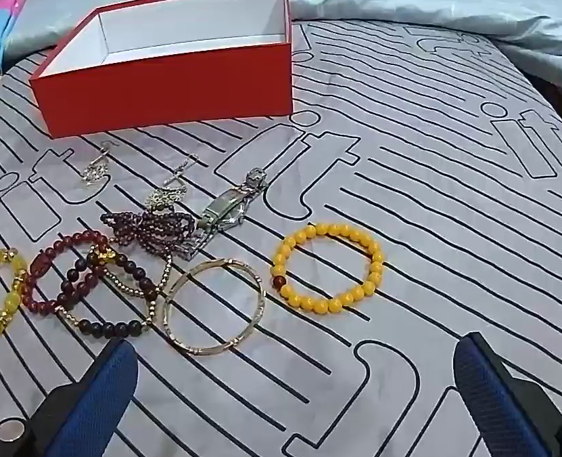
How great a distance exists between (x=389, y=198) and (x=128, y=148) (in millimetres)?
209

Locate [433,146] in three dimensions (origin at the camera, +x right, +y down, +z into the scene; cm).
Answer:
(11.9, -6.4, 31.0)

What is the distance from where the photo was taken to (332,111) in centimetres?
34.3

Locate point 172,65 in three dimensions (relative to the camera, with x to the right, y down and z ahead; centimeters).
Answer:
(-8.5, -12.6, 30.2)

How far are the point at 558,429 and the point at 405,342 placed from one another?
146 mm

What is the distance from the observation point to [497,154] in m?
0.30

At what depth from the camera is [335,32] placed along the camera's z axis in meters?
0.46

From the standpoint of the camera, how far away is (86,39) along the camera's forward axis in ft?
1.32

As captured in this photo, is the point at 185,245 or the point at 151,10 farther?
the point at 151,10

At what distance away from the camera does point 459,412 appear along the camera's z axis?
7.06 inches

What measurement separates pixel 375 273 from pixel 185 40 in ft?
1.24

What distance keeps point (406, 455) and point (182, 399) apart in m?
0.11

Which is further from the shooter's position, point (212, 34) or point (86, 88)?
point (212, 34)

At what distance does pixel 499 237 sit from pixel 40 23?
632 millimetres

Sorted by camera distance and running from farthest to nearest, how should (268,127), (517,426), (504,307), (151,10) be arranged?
(151,10)
(268,127)
(504,307)
(517,426)

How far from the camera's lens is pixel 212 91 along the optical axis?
323 millimetres

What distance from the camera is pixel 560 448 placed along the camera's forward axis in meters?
0.06

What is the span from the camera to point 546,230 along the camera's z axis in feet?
0.82

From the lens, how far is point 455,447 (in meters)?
0.17

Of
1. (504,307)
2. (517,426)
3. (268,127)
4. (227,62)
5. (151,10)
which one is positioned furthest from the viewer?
(151,10)

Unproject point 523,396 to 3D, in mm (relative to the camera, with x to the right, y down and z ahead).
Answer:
(53, 37, 76)

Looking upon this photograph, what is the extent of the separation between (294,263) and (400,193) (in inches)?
3.56

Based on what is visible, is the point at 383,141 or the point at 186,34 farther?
the point at 186,34
